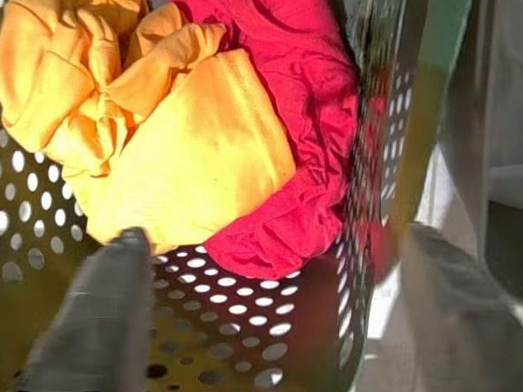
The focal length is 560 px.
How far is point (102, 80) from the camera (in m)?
0.40
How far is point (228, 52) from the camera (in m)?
0.41
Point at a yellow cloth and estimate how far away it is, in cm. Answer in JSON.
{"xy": [154, 122], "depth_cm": 40.5}
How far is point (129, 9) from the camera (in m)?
0.45
